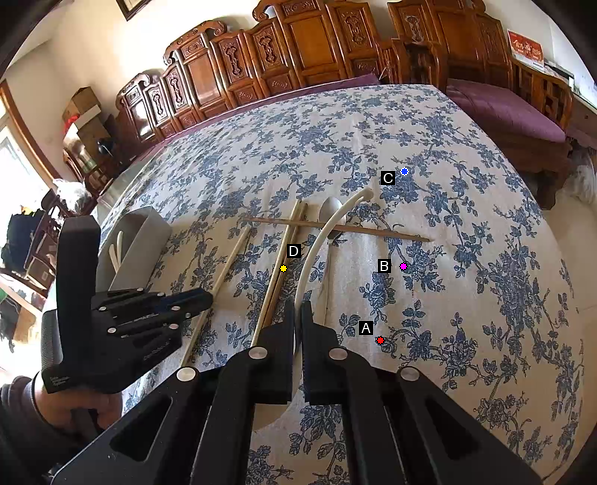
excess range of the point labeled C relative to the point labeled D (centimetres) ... 3.4
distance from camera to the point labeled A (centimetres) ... 16.0
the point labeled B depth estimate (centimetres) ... 19.1
